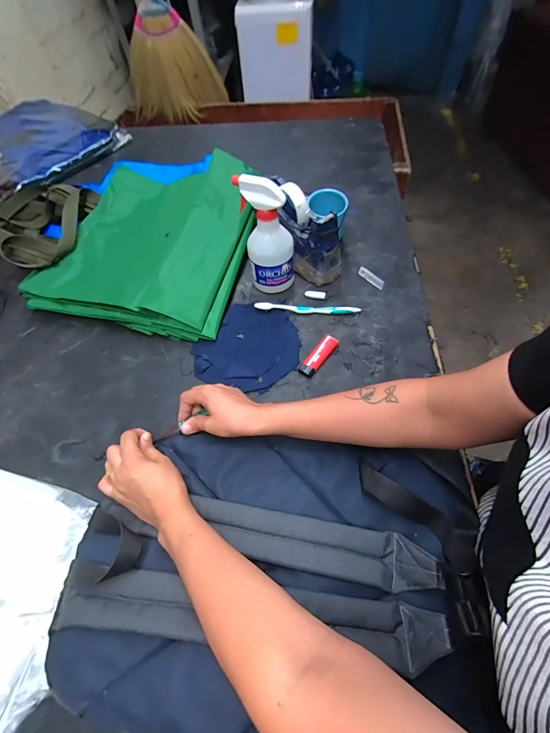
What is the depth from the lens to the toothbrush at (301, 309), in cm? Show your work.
Edge pixels: (254, 306), (360, 312)
Physical size parallel to the image plane ≈ 18.5 cm
Size in the image = √((360 − 254)² + (312 − 306)²) = 106 px
Focal length ≈ 330 px
Depth = focal length × physical size / size in the image = 330 × 18.5 / 106 = 57.6 cm
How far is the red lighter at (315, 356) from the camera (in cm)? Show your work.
Edge pixels: (334, 337), (303, 374)
Physical size parallel to the image plane ≈ 7.6 cm
Size in the image = √((334 − 303)² + (374 − 337)²) = 48 px
Depth = focal length × physical size / size in the image = 330 × 7.6 / 48 = 52.2 cm
